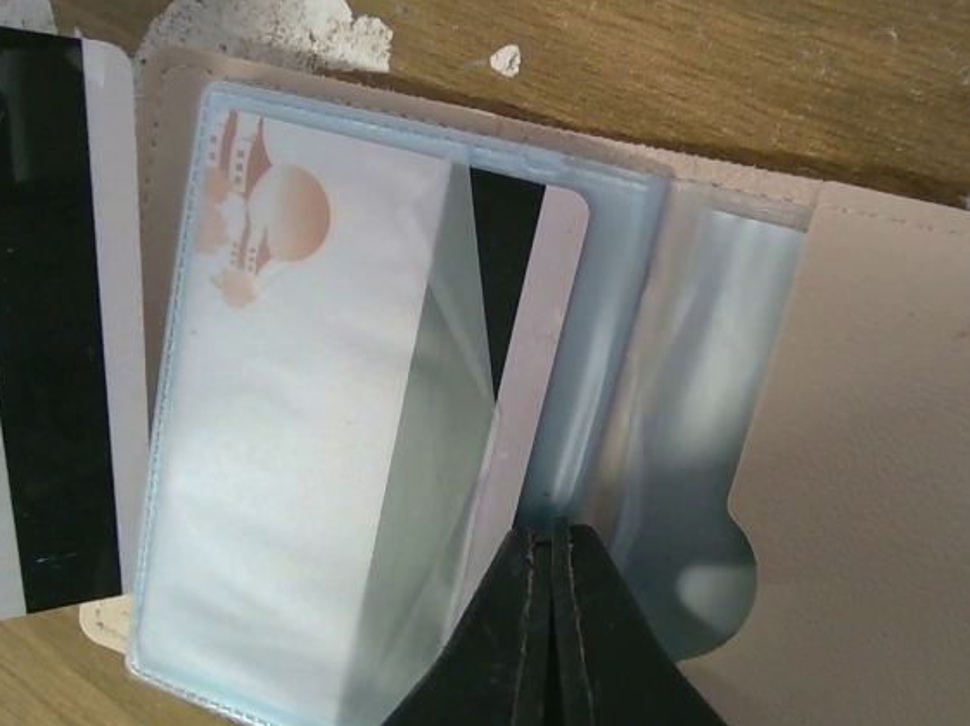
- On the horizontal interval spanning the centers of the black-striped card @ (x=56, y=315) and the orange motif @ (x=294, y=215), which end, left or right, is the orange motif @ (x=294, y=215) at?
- Right
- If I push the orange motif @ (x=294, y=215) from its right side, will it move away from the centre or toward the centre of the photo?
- Away from the centre
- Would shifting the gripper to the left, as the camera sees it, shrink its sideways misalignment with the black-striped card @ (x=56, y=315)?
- Yes
